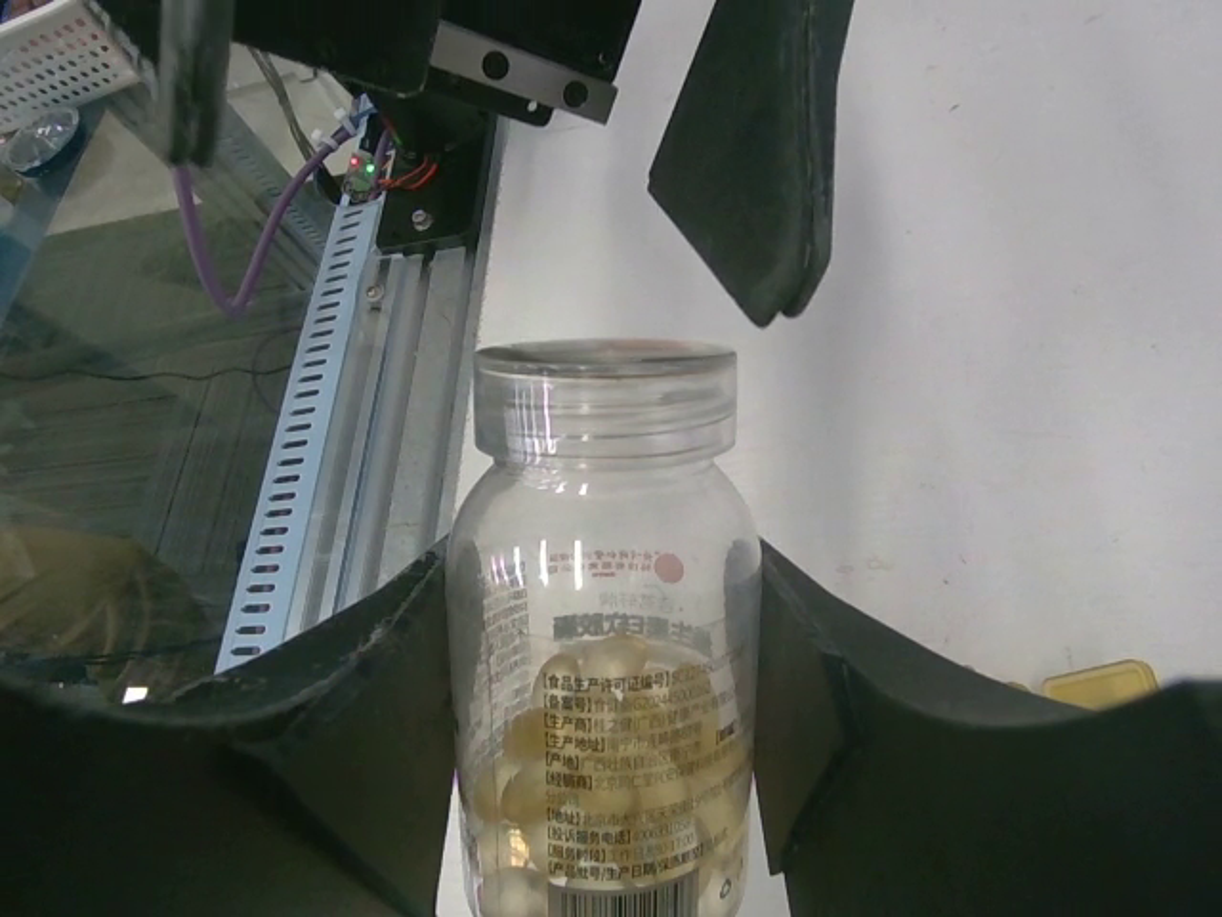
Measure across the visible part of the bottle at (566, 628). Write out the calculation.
Real size ≈ 4.6 cm
Edge pixels: (449, 628), (757, 628)
Size in pixels = 757 − 449 = 308 px
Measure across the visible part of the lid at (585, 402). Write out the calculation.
Real size ≈ 3.7 cm
Edge pixels: (476, 402), (736, 402)
Size in pixels = 736 − 476 = 260 px
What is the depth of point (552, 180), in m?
0.467
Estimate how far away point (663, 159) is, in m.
0.164
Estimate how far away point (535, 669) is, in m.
0.100
